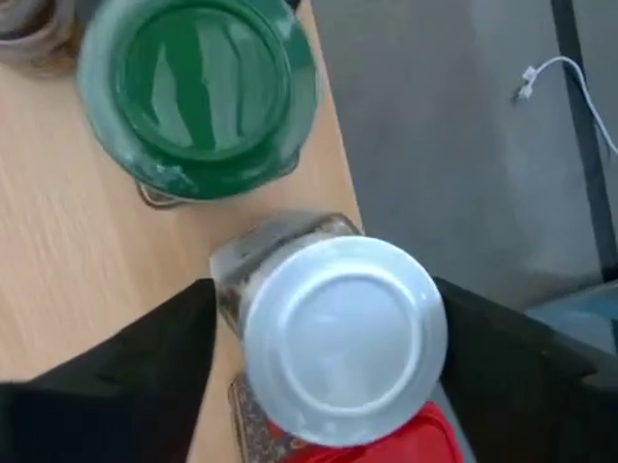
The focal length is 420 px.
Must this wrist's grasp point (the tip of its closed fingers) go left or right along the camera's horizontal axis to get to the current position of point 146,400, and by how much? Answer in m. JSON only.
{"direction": "left", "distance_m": 0.027}

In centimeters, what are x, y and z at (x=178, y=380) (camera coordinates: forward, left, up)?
(7.5, 2.4, -2.7)

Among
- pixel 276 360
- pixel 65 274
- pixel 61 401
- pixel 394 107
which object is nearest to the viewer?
pixel 61 401

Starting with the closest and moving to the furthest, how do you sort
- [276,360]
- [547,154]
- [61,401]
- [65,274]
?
[61,401], [276,360], [65,274], [547,154]

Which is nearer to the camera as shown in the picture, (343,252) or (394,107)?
(343,252)

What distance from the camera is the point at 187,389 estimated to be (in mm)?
81

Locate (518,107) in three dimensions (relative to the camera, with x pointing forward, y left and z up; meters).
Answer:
(1.274, -0.618, 0.369)

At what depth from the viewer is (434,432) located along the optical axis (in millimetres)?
123

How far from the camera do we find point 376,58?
115.8cm

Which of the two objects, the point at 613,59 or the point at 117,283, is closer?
the point at 117,283

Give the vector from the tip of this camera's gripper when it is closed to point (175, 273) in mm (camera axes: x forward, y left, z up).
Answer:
(70, 61, -1)

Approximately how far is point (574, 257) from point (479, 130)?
51.8 cm

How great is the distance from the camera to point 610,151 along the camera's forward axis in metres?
1.364

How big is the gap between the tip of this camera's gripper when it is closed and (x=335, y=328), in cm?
2.4

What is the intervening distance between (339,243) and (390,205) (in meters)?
1.144

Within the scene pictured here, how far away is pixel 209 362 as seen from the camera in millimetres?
96

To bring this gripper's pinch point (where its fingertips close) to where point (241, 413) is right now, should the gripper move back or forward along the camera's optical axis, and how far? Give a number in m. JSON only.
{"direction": "forward", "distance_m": 0.052}

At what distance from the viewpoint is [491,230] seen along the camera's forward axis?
4.216 ft

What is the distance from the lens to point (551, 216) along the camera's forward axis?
1.331m

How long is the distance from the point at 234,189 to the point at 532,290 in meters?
1.453

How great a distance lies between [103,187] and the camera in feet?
0.558

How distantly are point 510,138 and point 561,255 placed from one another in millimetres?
406

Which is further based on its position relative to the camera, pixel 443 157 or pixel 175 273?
pixel 443 157

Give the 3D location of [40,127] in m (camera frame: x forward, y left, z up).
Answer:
(0.162, 0.110, 0.042)

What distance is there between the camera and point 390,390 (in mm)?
89

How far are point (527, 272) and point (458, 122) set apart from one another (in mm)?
507
